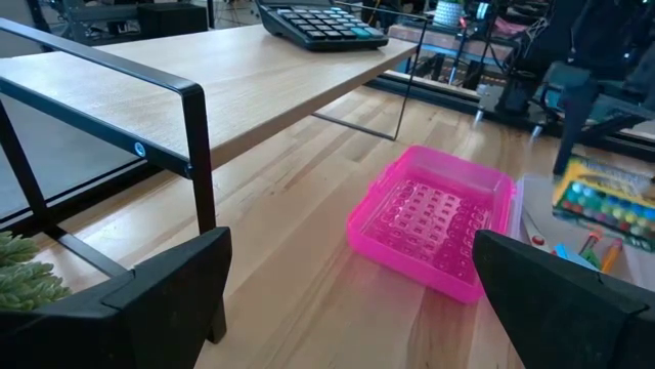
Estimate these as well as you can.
<question>Does the camera see point (179, 158) at a greater distance than point (278, 150)?</question>
<answer>no</answer>
<question>What's the z-distance of point (57, 101) from the camera?</question>
<answer>Point (57, 101) sits about 7 in away.</answer>
<question>Where along the depth axis is point (29, 268), counting from the camera?</question>
<answer>7 in.</answer>
<question>If you measured from the camera, how much farther would point (41, 99) be than point (201, 339)?</question>
<answer>Roughly 4 in.</answer>
<question>Guess how far point (38, 147) is from the lens.</question>
<answer>Its depth is about 15 in.</answer>
